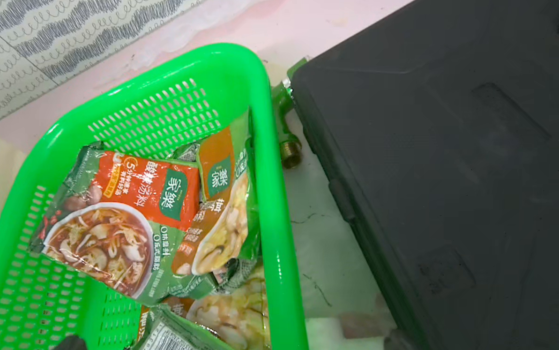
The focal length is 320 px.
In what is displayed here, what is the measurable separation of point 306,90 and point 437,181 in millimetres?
109

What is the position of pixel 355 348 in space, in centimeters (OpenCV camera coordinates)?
(4.1, 9.1, 19.0)

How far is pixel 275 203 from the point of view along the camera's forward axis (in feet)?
0.566

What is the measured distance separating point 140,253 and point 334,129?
0.202 m

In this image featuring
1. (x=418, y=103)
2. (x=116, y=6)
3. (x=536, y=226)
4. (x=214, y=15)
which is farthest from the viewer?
(x=116, y=6)

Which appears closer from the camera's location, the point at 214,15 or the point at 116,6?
the point at 214,15

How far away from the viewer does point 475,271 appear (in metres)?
0.164

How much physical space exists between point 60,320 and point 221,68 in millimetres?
261

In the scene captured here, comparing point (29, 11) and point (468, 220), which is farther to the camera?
point (29, 11)

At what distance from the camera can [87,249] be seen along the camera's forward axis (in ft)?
0.862

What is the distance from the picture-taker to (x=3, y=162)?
1.005ft

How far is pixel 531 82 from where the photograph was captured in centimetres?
19.6

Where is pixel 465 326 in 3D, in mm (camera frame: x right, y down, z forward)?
(81, 63, 156)

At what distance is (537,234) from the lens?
0.164m

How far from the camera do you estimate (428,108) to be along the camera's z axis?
208 millimetres

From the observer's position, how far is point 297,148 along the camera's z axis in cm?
28.7

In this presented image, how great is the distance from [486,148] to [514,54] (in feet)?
0.203

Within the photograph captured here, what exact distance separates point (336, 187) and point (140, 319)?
195 mm

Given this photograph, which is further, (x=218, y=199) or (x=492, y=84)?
(x=218, y=199)

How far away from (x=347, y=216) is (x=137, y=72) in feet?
1.358

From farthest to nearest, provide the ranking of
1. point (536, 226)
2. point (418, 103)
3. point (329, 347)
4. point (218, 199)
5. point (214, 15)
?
point (214, 15) > point (218, 199) > point (418, 103) > point (329, 347) > point (536, 226)

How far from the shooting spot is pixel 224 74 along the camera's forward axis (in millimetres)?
268

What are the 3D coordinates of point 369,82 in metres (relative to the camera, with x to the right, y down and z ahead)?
(0.060, -0.060, 0.232)
